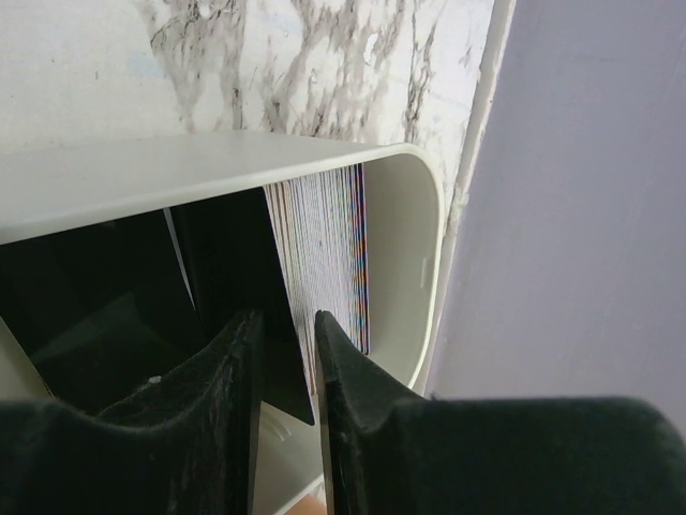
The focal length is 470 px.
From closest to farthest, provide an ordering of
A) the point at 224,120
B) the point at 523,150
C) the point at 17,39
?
the point at 17,39 < the point at 224,120 < the point at 523,150

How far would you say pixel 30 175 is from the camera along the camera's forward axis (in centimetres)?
9.9

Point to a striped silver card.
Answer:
(325,247)

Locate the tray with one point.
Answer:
(169, 172)

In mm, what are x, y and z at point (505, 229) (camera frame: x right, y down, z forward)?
(127, -22, 377)

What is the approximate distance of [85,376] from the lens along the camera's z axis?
13.1cm

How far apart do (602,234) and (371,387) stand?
305mm

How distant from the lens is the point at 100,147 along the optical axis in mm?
136

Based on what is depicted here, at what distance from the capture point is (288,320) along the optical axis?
14.0cm

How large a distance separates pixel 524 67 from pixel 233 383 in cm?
35.4

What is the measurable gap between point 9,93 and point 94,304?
63 mm

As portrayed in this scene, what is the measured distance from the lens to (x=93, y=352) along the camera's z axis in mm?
131

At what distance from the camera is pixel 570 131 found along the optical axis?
0.342 m

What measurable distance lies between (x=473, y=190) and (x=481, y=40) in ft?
0.376

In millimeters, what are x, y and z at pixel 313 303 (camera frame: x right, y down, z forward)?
(-9, 14, 145)

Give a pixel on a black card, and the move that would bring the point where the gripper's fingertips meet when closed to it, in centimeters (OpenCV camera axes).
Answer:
(223, 258), offset (-2.0, -2.0, -0.3)

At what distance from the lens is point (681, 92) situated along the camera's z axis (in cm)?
30.1

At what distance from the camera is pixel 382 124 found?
260 mm

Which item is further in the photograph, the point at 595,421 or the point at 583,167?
the point at 583,167

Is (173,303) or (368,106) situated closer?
(173,303)
